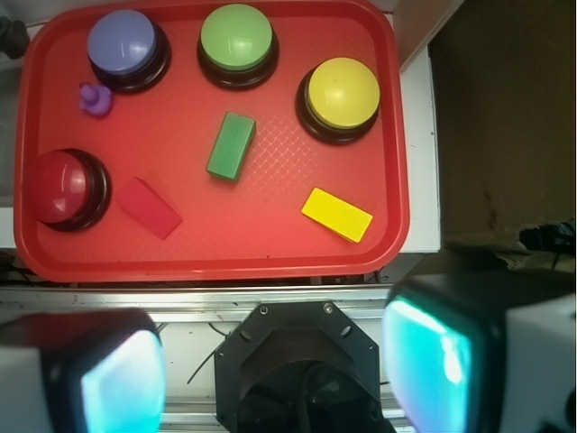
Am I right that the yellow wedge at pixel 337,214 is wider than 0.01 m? yes
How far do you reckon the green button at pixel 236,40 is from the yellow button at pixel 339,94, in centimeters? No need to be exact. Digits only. 11
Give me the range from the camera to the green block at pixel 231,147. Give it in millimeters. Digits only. 283
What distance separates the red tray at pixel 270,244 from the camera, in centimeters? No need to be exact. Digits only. 31
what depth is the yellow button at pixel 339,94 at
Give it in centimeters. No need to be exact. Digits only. 28
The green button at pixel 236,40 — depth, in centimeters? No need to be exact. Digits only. 28
